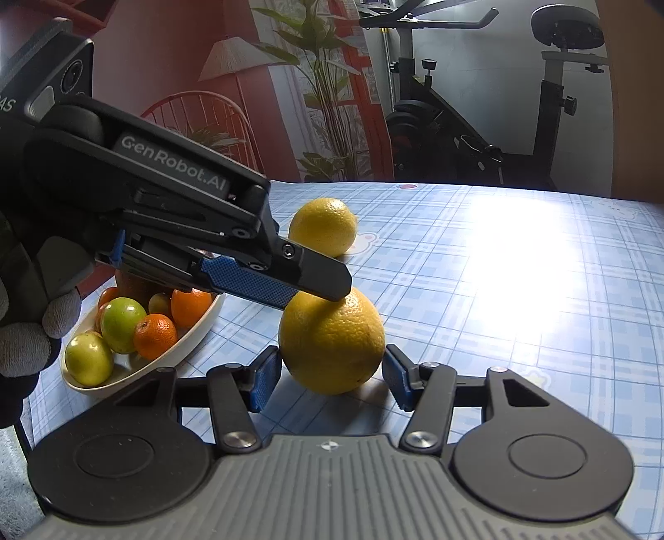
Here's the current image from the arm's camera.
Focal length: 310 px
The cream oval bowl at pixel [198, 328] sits 206 mm from the camera.
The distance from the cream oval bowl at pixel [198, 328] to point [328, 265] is 124 mm.
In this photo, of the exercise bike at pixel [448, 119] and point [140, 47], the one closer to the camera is point [140, 47].
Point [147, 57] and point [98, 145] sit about 901 mm from each other.
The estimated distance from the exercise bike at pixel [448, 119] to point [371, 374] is 1047 mm.
